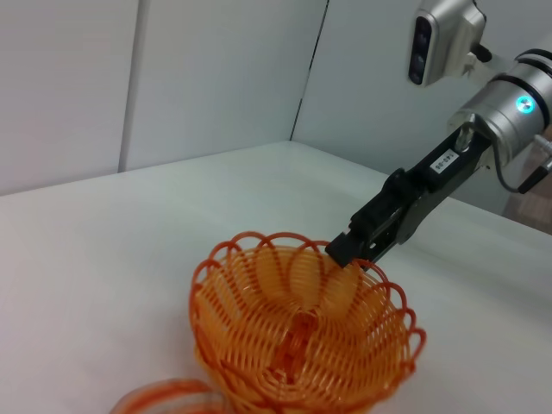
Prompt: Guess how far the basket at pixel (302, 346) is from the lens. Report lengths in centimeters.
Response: 32.2 centimeters

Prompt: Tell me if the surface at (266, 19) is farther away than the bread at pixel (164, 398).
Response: Yes

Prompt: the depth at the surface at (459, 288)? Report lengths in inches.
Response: 19.8 inches

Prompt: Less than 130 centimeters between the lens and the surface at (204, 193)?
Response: Yes

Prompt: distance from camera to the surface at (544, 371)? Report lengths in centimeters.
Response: 39.9 centimeters

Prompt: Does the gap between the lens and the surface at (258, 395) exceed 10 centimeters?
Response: Yes

